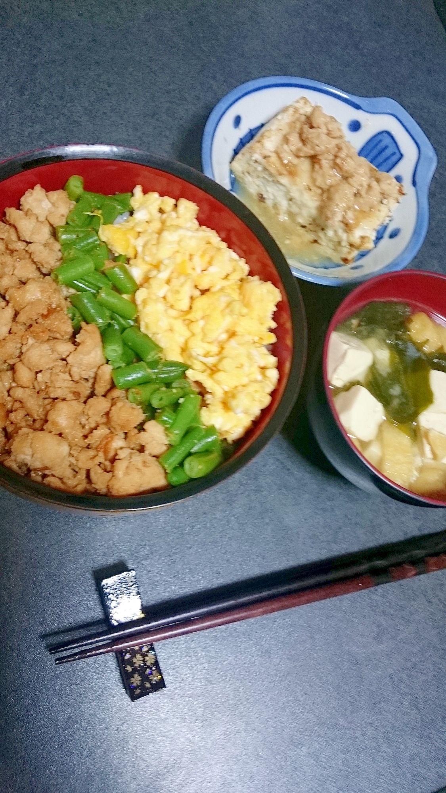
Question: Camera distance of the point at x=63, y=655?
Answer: 10.6 in

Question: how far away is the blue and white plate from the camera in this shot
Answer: 13.8 in

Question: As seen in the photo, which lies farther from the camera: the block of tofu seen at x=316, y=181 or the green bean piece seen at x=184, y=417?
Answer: the block of tofu

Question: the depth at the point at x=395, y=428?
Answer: 11.7 in

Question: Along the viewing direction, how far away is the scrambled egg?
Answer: 11.3 in

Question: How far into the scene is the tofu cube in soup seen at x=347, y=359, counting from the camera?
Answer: 11.5 in

